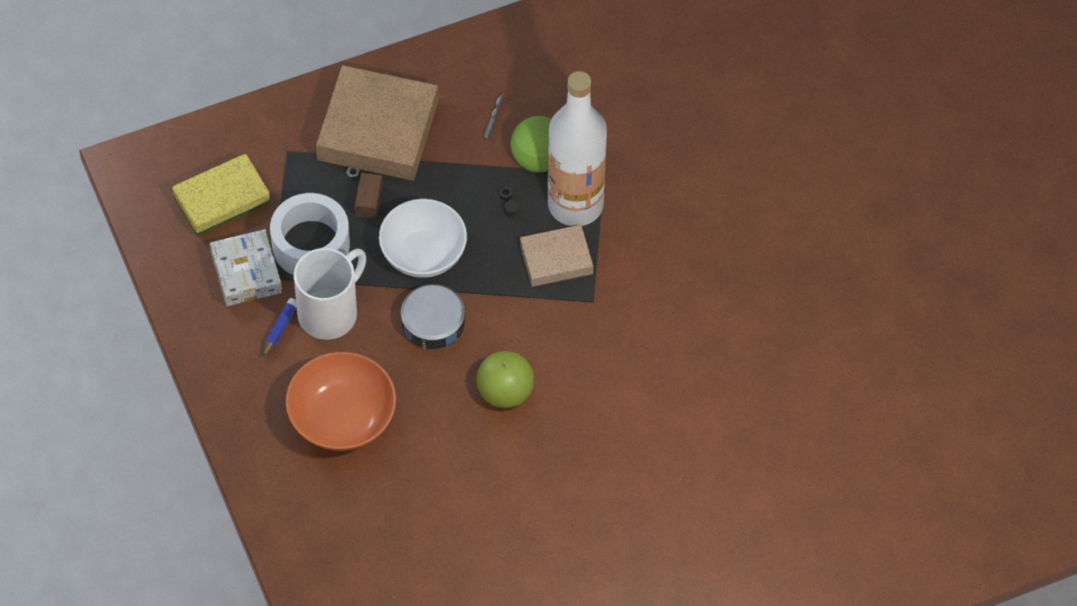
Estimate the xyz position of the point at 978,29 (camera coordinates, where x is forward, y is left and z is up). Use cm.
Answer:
(537.4, -61.6, 38.2)

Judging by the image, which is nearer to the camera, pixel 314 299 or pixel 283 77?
pixel 314 299

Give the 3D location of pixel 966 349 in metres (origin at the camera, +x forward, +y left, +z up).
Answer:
(5.117, -0.571, -0.062)

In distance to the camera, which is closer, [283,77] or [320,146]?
[320,146]

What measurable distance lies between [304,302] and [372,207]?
7.96 inches

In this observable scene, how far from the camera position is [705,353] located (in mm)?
5111

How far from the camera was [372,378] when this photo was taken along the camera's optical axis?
199.38 inches

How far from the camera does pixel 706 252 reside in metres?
5.189

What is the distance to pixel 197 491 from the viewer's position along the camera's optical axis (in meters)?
5.875

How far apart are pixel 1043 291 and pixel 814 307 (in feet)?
1.021

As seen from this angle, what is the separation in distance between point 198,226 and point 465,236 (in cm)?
36.2

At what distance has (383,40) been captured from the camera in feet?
20.642

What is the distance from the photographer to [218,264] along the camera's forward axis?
16.874 ft

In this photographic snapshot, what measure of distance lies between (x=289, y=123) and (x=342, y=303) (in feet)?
1.162

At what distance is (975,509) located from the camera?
16.398ft

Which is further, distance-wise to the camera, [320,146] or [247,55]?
[247,55]

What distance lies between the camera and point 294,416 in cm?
503.1

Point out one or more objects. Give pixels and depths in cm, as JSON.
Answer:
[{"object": "mug", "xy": [327, 291], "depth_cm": 515.0}, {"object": "can", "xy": [432, 316], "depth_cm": 509.6}]
